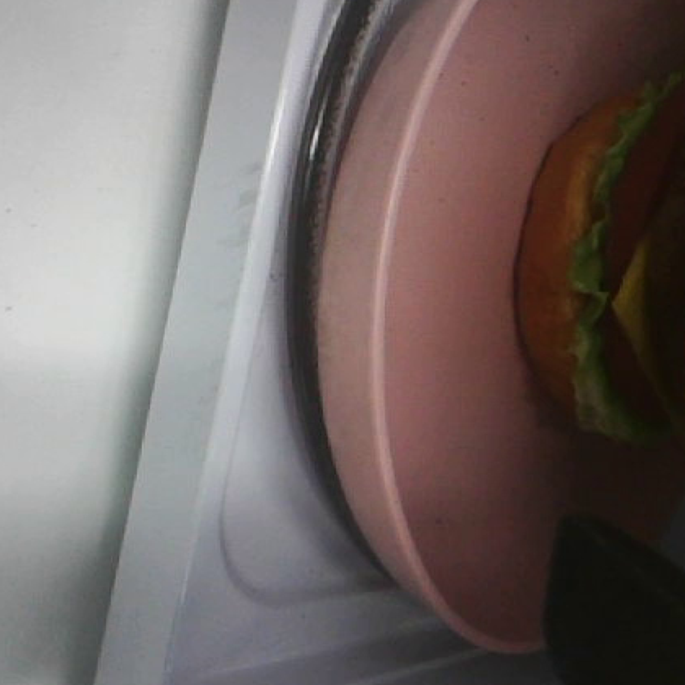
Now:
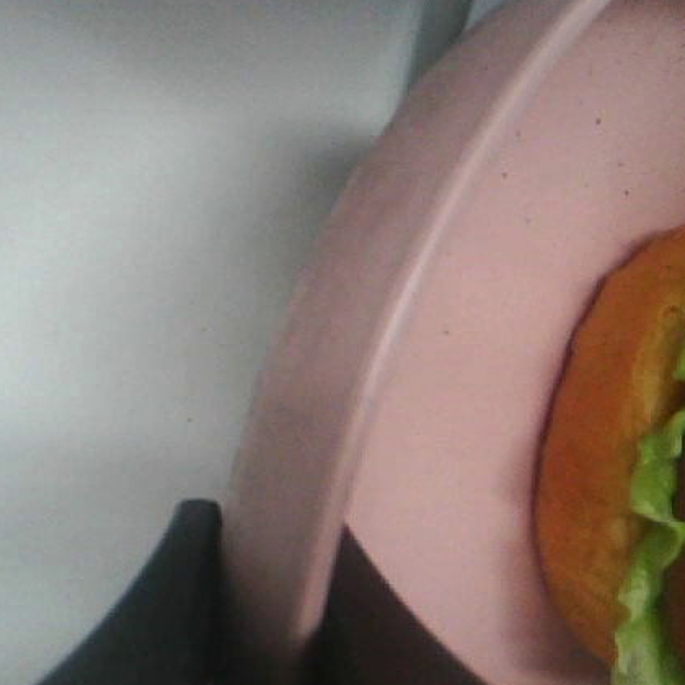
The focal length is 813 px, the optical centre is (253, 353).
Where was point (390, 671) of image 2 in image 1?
on the gripper
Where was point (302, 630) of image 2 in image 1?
moved
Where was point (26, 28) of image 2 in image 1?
out of view
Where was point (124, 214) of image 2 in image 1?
out of view
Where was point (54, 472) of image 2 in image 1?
out of view
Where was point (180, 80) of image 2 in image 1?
out of view
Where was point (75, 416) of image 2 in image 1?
out of view
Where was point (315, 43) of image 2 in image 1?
out of view
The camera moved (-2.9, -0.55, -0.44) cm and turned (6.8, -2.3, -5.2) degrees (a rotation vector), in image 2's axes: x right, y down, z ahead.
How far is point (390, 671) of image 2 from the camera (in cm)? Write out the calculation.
Match in image 1: it moves with the camera, so can't triangulate
Depth by eye ≈ 7.6 cm
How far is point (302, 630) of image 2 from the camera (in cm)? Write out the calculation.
Match in image 1: it moved, so can't triangulate
Depth by eye ≈ 8.2 cm
